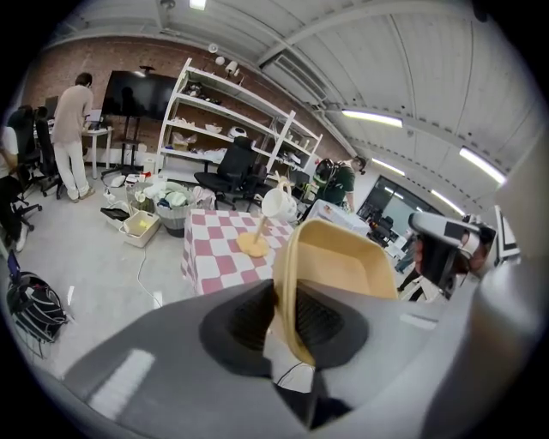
Query: In terms of distance to the camera, which is greater: pixel (261, 182) or the desk at (214, 249)? Answer in a sentence.
Result: Measured from the camera, the farther of pixel (261, 182) and the desk at (214, 249) is pixel (261, 182).
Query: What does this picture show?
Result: A fisheye view of a workshop-like office, with a gripper holding a tan tray-like container near a table with a checkered cloth, and shelves, chairs and people in the background.
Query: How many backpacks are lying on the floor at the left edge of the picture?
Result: One backpack
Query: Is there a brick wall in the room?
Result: Yes, there is a brick wall at the back of the room.
Query: Looking at this photo, is pixel (277, 132) or the white vessel at (276, 203) farther from where the picture was taken? Answer in a sentence.
Result: Depth comparison of pixel (277, 132) and the white vessel at (276, 203): the farther is pixel (277, 132).
Query: Pixel (157, 195) — depth? Tell me briefly.
Result: Pixel (157, 195) has a depth from the camera of 0.82 meters.
